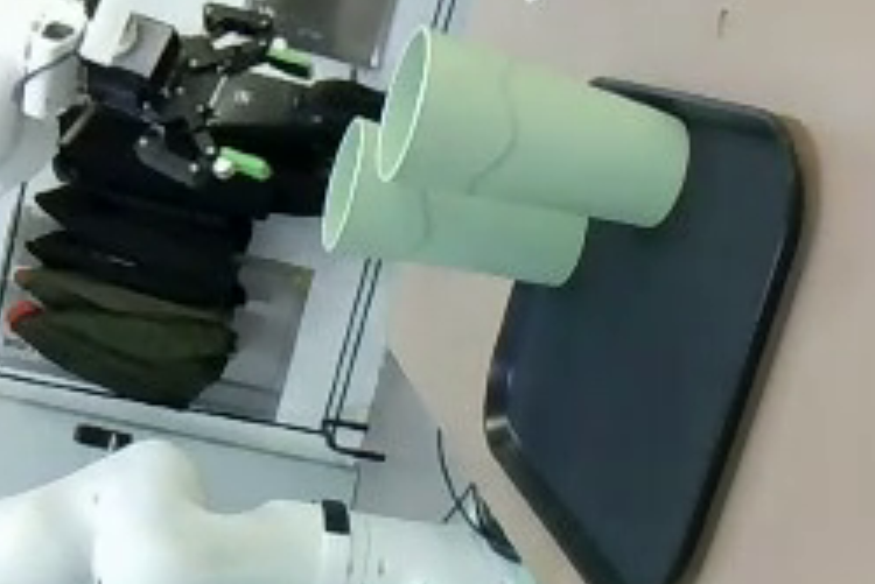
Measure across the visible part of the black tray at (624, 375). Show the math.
Actual size: about 26.4 cm
Opposite edges: (564, 550), (715, 103)
Apparent size = sqrt((715 - 564)^2 + (550 - 103)^2) = 472 px
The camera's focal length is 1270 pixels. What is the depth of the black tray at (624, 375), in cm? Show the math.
Depth = focal length * actual size / apparent size = 1270 * 26.4 / 472 = 71.0 cm
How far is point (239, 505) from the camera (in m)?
4.72
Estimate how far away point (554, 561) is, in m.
0.76
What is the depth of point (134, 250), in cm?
424.0
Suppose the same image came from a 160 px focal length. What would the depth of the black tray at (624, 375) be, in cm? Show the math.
Depth = focal length * actual size / apparent size = 160 * 26.4 / 472 = 8.9 cm
